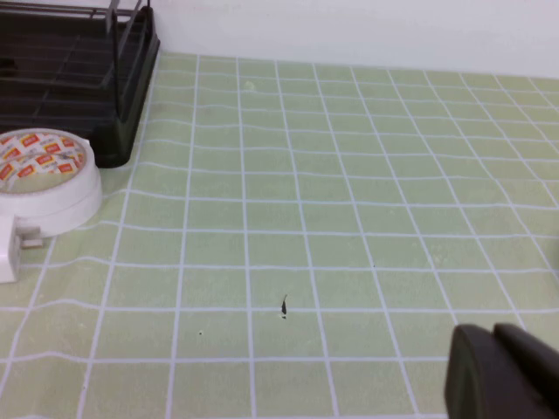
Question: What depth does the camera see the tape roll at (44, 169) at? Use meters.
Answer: Roughly 0.459 meters

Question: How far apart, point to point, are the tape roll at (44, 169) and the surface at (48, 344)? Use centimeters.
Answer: Roughly 18.1 centimeters

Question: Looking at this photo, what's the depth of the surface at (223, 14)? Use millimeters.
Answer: Roughly 677 millimeters

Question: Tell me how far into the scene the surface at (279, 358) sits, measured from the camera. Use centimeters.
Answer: Roughly 35.6 centimeters

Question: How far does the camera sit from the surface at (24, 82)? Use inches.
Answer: Roughly 18.8 inches

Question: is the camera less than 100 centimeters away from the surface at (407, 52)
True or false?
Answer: True

